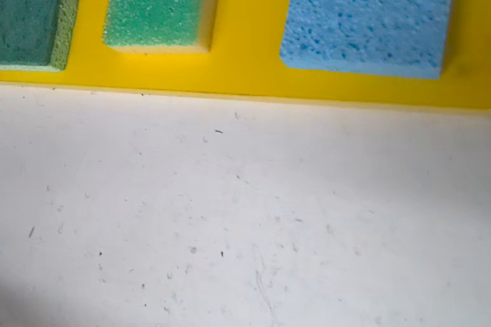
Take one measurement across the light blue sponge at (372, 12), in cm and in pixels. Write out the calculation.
Actual size ≈ 7.5 cm
Opposite edges: (289, 7), (448, 18)
Size in pixels = sqrt((448 - 289)^2 + (18 - 7)^2) = 159 px
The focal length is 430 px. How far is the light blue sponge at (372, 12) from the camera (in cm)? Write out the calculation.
Depth = focal length * actual size / size in pixels = 430 * 7.5 / 159 = 20.3 cm
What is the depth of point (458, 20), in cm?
20.1
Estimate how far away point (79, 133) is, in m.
0.31
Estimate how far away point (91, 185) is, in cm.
29.9
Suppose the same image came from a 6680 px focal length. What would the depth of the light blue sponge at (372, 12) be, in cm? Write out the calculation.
Depth = focal length * actual size / size in pixels = 6680 * 7.5 / 159 = 315.1 cm
